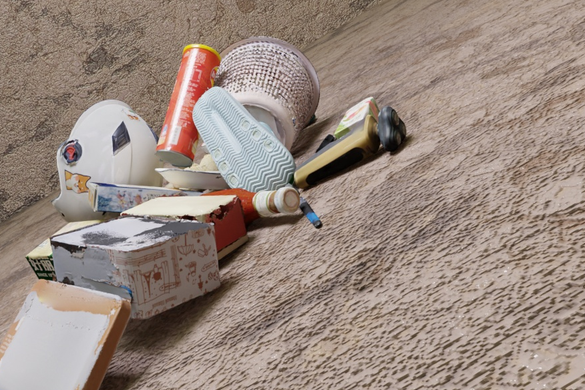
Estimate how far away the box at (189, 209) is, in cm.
82.5
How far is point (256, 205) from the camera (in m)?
0.825
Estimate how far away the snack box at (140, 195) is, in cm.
105.5
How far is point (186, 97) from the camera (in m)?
1.048
